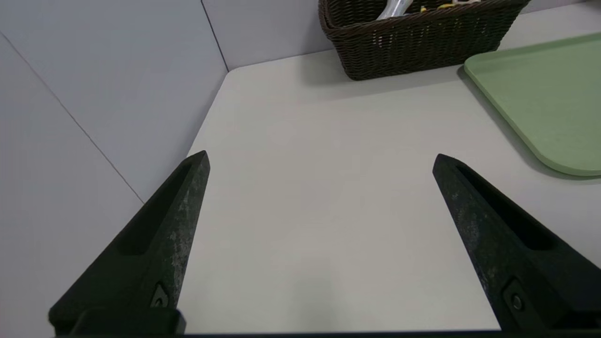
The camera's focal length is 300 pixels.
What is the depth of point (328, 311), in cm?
24.2
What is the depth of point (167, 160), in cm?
43.4
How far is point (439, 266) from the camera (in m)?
0.249
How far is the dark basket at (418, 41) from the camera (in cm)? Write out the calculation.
True size ≈ 25.5 cm
Edge pixels: (329, 39), (501, 39)
Size in pixels = 501 - 329 = 172 px
Distance = focal length · true size / size in pixels = 300 · 25.5 / 172 = 44.5 cm
